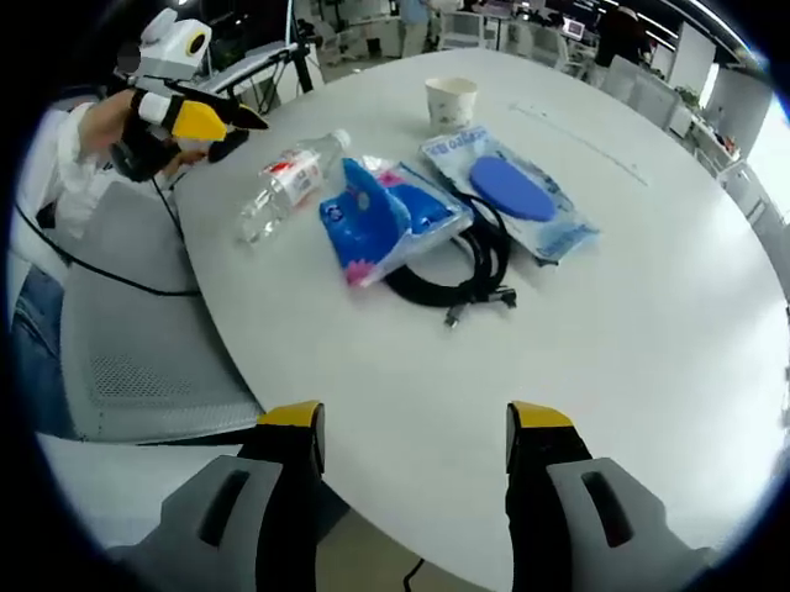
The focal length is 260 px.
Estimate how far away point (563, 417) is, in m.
0.079
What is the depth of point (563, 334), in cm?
18.8
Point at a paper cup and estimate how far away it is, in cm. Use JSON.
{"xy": [451, 95], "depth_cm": 24.6}
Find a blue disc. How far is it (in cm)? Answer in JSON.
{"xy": [500, 184], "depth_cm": 24.8}
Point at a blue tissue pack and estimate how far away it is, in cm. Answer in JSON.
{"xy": [390, 216], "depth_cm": 20.0}
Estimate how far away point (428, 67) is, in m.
0.529
